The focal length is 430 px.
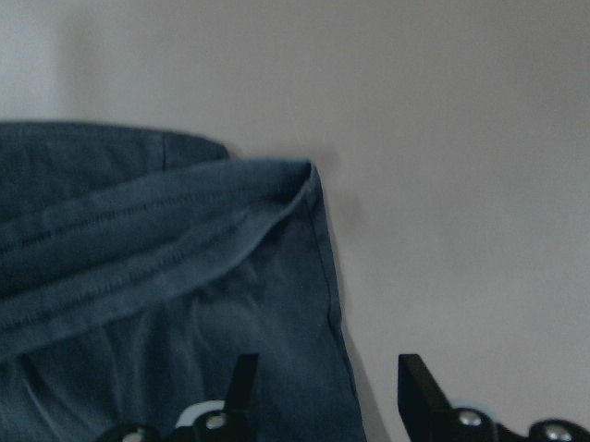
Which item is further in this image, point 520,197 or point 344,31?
point 344,31

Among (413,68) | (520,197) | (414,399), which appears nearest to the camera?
(414,399)

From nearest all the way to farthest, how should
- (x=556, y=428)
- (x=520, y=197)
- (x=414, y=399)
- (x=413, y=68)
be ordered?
(x=556, y=428), (x=414, y=399), (x=520, y=197), (x=413, y=68)

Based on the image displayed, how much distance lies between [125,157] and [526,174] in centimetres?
24.8

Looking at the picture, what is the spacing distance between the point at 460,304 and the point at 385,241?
53 mm

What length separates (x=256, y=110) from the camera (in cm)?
28.3

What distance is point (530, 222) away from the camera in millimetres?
246

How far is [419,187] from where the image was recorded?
25.9cm

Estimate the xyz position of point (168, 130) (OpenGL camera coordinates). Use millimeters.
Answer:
(-83, 59, -281)

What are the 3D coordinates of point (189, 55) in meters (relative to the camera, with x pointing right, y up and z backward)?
(-0.073, 0.115, -0.296)

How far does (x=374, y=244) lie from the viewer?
252 mm

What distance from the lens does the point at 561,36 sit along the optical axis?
10.81 inches

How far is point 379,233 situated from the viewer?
0.253m

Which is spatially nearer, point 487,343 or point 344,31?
point 487,343

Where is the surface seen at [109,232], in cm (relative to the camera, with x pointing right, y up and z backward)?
(-11.1, -0.7, -25.7)

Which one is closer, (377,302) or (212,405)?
(212,405)

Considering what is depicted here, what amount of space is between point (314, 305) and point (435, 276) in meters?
0.070

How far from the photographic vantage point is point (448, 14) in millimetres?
284

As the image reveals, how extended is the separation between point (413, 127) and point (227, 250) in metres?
0.139

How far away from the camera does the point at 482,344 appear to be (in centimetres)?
22.9

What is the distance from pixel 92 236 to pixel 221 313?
0.297ft

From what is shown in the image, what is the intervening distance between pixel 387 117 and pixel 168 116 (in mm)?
144

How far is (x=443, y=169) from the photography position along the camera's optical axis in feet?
0.856
